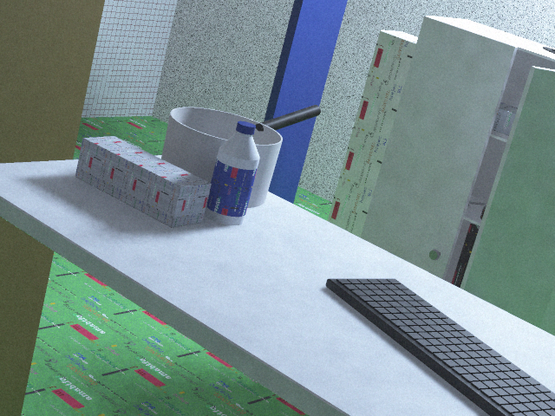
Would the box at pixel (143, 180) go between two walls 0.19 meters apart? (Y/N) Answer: Y
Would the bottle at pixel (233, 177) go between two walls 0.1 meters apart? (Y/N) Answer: Y
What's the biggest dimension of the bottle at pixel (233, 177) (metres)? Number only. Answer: 0.17
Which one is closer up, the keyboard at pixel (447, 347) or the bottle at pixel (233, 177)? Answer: keyboard
